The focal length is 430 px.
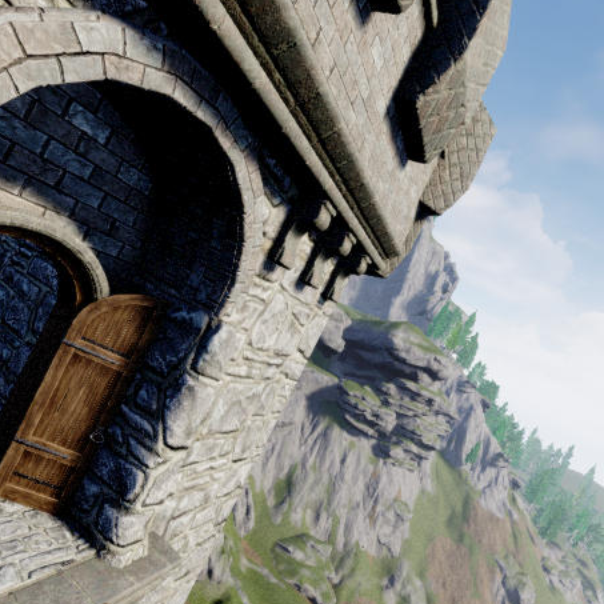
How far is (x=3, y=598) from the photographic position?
11.2ft

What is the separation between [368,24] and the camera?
3651mm

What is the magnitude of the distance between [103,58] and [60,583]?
14.3ft

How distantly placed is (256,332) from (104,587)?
3.01 meters

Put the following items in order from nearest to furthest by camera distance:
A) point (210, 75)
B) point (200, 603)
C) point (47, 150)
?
point (210, 75), point (47, 150), point (200, 603)

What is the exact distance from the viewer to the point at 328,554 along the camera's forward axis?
69.6 meters

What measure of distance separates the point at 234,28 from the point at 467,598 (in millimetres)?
98681

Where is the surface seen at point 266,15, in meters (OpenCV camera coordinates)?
(-0.23, -1.78, 2.65)

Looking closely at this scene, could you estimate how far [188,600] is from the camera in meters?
37.5

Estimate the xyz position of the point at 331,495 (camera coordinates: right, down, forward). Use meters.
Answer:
(5.05, 34.62, 76.47)

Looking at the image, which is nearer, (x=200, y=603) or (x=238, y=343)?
(x=238, y=343)

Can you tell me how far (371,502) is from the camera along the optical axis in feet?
260

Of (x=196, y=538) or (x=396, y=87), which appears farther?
(x=196, y=538)

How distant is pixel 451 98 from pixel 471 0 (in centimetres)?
92

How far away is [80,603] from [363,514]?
83106mm

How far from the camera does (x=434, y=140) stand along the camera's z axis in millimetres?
5407

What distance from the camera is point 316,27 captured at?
3085 mm

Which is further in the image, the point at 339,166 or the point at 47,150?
the point at 339,166

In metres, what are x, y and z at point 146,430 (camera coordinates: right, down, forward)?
(-1.65, 1.35, 4.42)

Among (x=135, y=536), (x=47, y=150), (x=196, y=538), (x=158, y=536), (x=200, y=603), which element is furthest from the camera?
(x=200, y=603)

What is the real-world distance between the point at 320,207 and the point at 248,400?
9.60 ft

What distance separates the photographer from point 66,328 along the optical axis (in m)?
4.50

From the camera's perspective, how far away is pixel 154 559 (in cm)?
470
